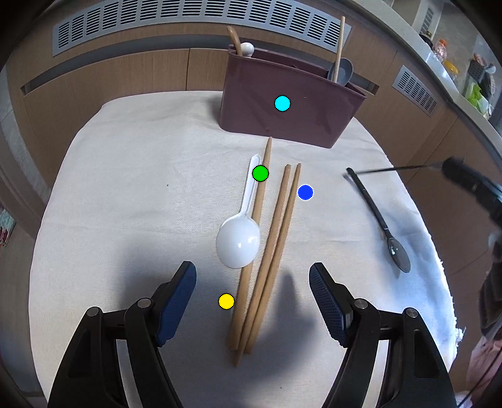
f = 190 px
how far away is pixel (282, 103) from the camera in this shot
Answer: 205 mm.
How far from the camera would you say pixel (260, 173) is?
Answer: 205 mm.
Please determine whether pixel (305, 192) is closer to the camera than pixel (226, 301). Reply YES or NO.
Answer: NO.
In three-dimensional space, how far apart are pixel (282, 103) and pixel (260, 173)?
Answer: 94 mm.
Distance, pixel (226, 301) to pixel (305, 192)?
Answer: 137 mm.
